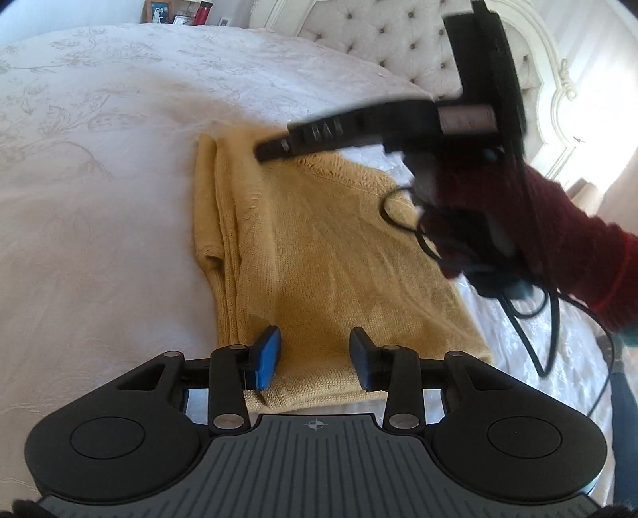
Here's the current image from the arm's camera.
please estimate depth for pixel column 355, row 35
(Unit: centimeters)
96.2 cm
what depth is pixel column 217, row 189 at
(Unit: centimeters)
18.6 cm
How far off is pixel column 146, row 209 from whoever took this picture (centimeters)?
15.8 cm
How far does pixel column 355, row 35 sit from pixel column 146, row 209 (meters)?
1.269 m
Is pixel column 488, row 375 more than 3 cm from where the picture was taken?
yep
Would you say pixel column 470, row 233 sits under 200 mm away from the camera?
yep
